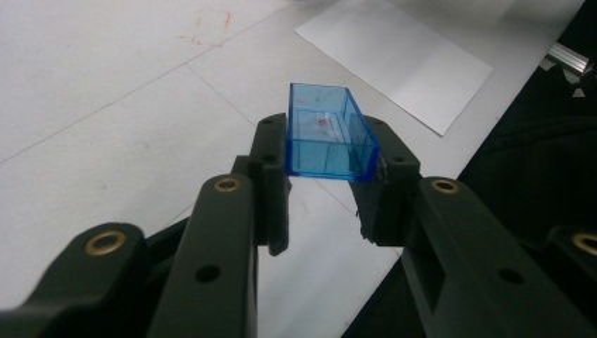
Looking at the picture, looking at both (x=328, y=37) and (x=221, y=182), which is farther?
(x=328, y=37)

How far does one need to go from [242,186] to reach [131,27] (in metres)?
0.23

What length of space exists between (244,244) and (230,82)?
0.19 meters

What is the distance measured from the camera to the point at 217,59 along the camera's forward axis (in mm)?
232

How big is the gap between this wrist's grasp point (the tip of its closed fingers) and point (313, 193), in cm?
8.6

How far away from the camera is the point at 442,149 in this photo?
0.22 m

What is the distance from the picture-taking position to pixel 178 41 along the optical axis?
23.5 centimetres

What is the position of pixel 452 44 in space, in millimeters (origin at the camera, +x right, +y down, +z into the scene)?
(143, -116, 281)

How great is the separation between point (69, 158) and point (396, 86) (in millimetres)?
232

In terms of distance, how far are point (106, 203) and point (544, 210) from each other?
0.938ft

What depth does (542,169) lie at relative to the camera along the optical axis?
0.23 metres

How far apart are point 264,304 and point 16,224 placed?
136 millimetres

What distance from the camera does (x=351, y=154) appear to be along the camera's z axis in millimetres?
90

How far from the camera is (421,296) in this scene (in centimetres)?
7.4

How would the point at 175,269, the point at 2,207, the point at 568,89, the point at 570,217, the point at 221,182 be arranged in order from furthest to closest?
the point at 568,89 → the point at 570,217 → the point at 2,207 → the point at 221,182 → the point at 175,269

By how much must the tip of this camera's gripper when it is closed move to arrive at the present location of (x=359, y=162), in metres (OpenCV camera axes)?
(0.013, 0.003, -0.017)

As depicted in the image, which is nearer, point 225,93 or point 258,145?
point 258,145

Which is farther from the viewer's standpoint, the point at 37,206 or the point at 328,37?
the point at 328,37

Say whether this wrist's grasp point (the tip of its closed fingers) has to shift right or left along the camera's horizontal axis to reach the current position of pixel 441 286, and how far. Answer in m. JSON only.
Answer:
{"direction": "right", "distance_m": 0.028}

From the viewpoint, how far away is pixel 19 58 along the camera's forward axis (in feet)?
0.68

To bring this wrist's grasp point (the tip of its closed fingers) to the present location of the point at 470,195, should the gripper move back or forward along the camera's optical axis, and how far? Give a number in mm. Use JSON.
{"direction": "back", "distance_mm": 32}

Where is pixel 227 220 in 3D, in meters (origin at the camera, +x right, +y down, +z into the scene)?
(-0.015, 0.011, 0.066)

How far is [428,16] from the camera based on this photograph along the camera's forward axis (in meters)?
0.30

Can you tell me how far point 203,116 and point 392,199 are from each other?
0.16m

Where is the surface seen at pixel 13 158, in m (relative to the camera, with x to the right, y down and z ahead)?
(-0.164, -0.006, 0.174)

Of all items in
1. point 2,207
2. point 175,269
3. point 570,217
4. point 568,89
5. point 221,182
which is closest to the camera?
point 175,269

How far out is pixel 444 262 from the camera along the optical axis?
0.207 ft
